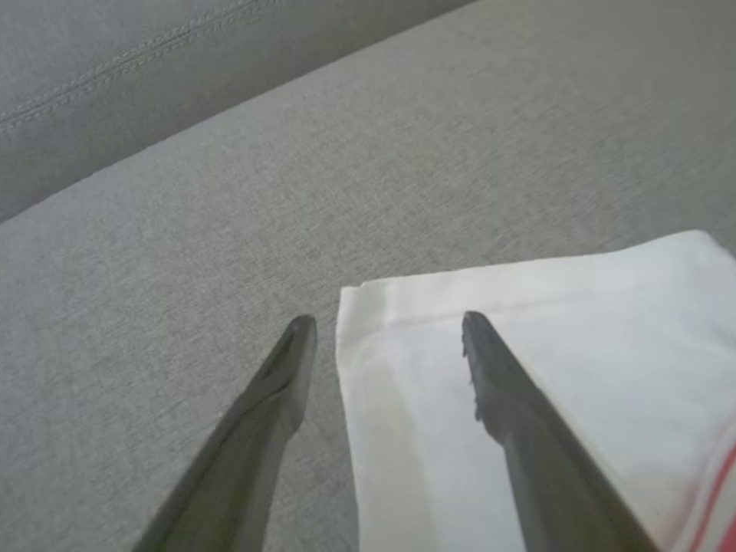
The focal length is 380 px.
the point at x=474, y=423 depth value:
12 centimeters
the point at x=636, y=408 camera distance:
11 centimeters
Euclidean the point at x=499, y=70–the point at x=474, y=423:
17 centimeters
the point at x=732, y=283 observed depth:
12 centimeters
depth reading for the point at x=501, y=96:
18 centimeters
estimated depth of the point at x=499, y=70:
19 centimeters
